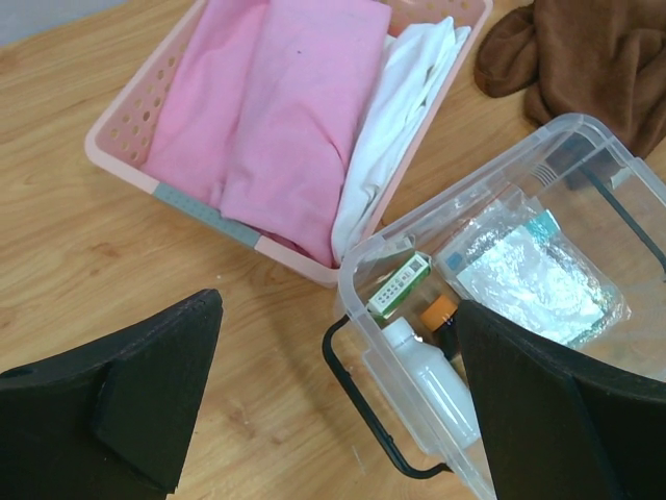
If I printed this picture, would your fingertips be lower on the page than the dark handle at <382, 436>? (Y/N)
N.
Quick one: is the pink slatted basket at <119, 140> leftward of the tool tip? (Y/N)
Y
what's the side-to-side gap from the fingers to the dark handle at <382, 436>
Maybe 2.8 centimetres to the right.
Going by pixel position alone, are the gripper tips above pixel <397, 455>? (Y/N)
Y.
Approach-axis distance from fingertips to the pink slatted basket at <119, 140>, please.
Around 17.5 centimetres to go.
